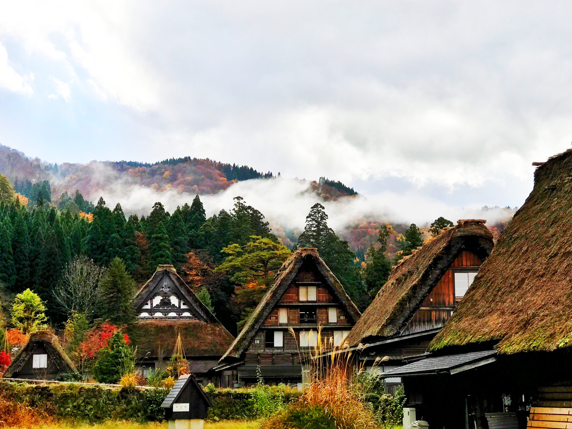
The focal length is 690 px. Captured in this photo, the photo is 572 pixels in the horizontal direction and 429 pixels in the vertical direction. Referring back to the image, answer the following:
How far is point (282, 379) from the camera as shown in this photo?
3489cm

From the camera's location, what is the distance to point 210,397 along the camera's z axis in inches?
893

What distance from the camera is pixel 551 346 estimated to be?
13.2m

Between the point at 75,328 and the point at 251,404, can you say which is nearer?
the point at 251,404

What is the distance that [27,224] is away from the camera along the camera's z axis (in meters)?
78.4

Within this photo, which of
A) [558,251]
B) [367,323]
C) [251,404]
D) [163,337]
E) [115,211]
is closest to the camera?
[558,251]

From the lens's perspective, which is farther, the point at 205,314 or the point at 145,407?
the point at 205,314

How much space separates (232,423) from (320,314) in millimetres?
13933

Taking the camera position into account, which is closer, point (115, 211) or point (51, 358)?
point (51, 358)

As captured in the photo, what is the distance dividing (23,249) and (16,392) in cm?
5138

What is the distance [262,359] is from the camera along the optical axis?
34.4m

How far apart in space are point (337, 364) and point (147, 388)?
8.55m

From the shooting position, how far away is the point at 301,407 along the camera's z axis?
14.2m

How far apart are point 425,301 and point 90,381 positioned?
616 inches

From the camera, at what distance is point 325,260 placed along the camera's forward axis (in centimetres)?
5930

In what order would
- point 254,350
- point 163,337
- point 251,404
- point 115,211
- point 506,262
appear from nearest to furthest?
point 506,262 < point 251,404 < point 254,350 < point 163,337 < point 115,211

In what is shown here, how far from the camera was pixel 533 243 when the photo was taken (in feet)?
60.0

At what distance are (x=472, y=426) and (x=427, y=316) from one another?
29.6 ft

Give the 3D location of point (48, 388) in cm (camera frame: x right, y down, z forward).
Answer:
(-739, 543, 2147)

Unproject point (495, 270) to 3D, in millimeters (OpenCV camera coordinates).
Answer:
(5995, 1593, 19646)

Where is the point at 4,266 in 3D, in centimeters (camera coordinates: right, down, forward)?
(-2711, 505, 6641)

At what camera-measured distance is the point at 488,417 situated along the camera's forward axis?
15561 mm

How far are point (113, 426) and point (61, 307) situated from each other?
150 feet
